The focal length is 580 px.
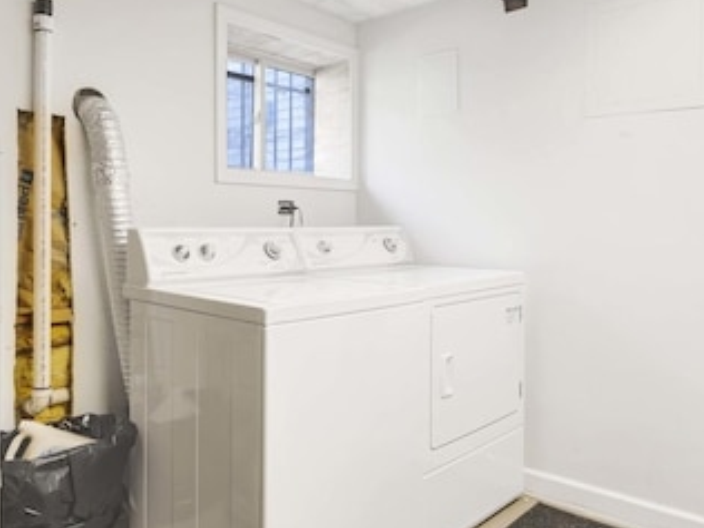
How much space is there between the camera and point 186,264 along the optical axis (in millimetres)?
1984

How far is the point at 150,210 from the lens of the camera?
2.26m

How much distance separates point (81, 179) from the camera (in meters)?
2.04

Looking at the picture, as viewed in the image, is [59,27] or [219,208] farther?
[219,208]

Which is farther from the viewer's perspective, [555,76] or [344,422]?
[555,76]

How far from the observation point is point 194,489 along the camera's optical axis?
172 centimetres

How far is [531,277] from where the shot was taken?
255 centimetres

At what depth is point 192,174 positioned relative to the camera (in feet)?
7.80

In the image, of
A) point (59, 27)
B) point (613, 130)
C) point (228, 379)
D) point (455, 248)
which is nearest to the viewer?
point (228, 379)

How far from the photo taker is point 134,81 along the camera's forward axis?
7.11 ft

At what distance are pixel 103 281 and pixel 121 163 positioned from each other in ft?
1.49

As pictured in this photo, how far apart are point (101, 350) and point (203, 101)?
1.07m

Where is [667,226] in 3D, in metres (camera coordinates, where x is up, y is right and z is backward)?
(0.15, 1.17, -2.22)

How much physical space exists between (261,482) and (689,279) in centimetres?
169

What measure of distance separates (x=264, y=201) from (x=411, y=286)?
3.33 feet

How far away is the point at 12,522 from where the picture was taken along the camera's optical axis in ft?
5.44

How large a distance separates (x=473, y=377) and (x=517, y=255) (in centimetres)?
68

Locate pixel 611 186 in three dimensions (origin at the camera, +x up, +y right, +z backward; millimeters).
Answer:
(315, 1021, -2324)

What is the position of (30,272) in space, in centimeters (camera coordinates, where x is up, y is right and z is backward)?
(-3, -108, -192)

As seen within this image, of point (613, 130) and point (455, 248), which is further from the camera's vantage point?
point (455, 248)

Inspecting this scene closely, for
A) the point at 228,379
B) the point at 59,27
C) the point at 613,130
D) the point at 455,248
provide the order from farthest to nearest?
the point at 455,248, the point at 613,130, the point at 59,27, the point at 228,379

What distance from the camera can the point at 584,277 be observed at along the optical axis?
2.41 metres

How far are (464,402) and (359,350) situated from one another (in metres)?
0.62
